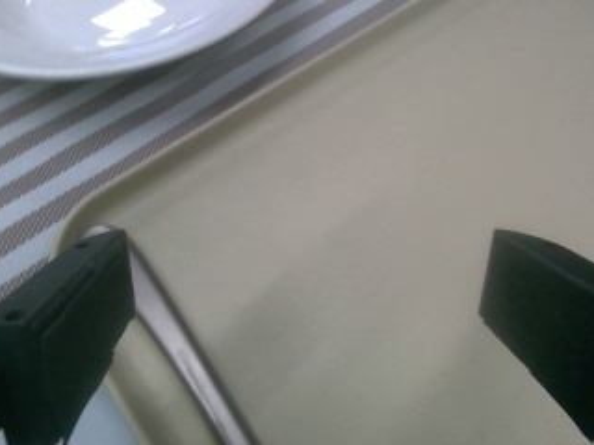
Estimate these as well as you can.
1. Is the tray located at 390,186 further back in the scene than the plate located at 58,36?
No.
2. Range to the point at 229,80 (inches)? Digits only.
8.2
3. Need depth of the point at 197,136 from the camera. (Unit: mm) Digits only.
175
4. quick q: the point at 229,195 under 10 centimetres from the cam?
No.
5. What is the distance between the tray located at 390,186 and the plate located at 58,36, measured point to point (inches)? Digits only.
7.8
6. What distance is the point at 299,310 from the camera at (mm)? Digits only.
154
